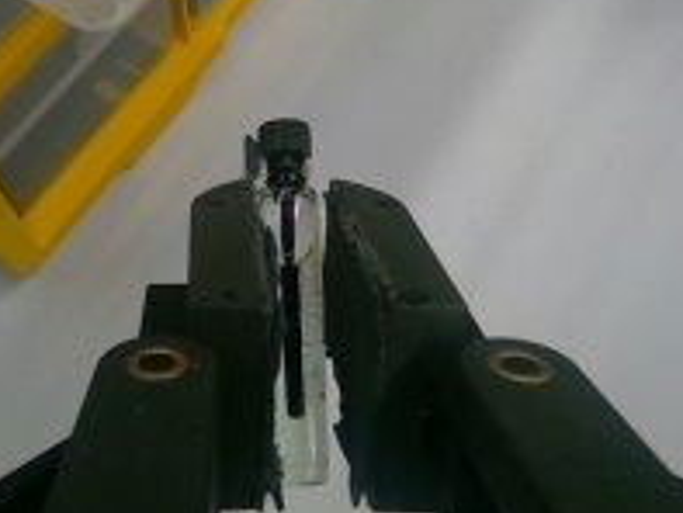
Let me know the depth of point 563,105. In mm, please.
Roughly 389 mm.
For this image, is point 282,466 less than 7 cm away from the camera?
No.
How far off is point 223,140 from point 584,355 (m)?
About 0.19 m.
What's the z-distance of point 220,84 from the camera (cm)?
37 cm.
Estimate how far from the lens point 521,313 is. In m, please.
I'd say 0.35 m.
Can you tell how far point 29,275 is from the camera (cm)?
Close to 33 cm.
